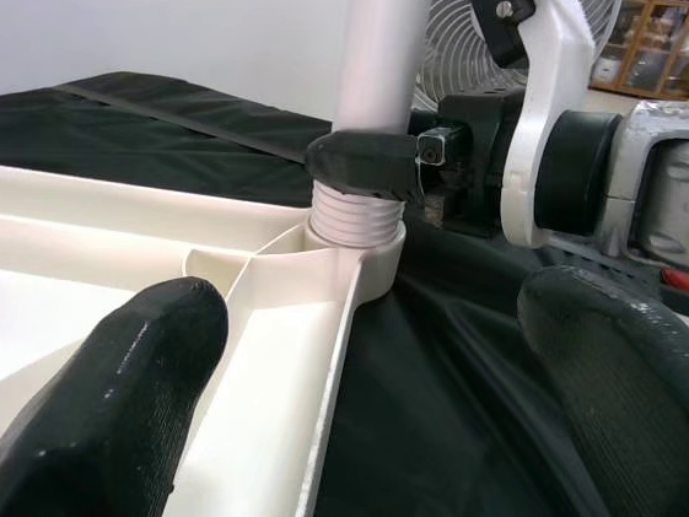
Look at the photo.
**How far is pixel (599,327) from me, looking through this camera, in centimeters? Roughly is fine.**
The depth is 8 cm.

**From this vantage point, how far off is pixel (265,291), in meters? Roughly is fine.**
0.25 m, roughly.

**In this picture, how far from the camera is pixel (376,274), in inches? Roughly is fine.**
I'd say 10 in.

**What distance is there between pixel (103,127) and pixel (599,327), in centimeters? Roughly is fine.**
That's roughly 45 cm.

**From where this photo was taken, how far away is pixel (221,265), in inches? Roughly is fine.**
Pixel (221,265) sits about 9 in away.

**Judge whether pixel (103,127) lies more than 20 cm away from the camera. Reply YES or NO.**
YES

